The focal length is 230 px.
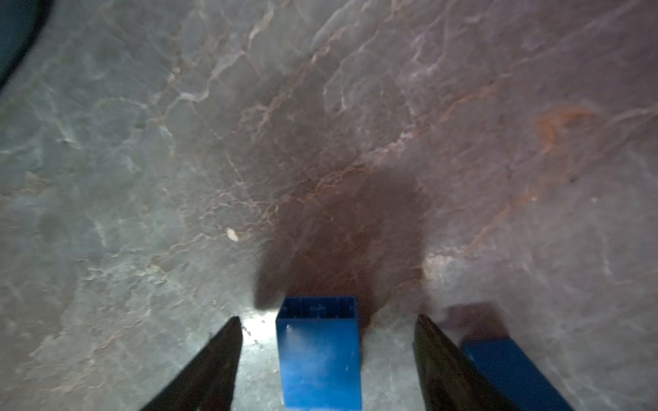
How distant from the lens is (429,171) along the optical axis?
8.7 centimetres

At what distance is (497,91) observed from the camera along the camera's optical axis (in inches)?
3.17

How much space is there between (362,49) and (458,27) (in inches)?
1.29

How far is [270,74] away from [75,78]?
0.269ft

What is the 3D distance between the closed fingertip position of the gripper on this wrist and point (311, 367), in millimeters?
12

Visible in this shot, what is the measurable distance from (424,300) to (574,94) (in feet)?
0.28

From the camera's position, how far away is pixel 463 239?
0.298 ft

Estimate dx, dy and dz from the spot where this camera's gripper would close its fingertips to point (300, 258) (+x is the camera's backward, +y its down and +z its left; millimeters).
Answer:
(-4, -27, 9)

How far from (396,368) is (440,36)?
0.13m

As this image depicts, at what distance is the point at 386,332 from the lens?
0.331 feet

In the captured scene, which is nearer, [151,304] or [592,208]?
[592,208]

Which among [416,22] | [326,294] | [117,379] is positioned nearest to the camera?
[416,22]

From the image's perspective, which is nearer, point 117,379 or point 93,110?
point 93,110

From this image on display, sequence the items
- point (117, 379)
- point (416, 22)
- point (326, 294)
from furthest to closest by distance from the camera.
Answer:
point (117, 379) → point (326, 294) → point (416, 22)

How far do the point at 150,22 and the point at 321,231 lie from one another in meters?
0.10

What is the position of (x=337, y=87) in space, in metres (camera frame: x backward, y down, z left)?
(-0.085, -0.039, -0.004)

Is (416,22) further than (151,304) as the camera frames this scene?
No

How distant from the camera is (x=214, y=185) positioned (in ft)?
0.32

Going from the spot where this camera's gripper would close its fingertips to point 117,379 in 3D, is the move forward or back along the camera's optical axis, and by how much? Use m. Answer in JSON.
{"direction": "forward", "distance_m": 0.026}

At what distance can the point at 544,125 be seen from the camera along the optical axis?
0.08m

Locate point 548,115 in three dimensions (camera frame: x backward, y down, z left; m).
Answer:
(-0.080, -0.027, -0.078)

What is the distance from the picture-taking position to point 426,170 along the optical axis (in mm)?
88

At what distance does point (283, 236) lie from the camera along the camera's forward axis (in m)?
0.10

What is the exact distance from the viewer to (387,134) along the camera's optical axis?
87 mm

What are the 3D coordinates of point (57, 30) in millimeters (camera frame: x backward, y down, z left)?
(-91, -63, 106)

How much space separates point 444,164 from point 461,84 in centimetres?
2.6

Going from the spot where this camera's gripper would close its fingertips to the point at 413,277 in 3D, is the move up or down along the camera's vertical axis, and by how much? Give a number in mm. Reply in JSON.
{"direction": "up", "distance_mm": 20}
